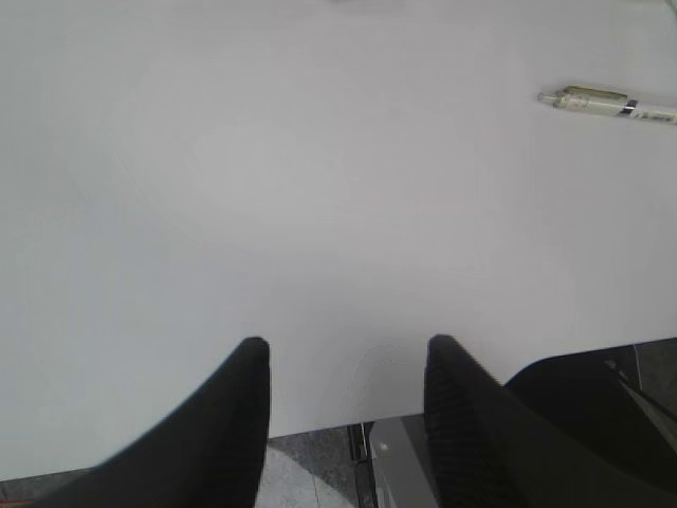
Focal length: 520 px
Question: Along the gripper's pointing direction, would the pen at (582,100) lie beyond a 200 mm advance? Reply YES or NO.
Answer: YES

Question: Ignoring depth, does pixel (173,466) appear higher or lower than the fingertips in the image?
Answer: Lower

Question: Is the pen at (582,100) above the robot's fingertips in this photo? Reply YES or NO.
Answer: YES

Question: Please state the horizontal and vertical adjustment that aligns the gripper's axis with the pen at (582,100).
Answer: Right by 0.154 m; up by 0.033 m

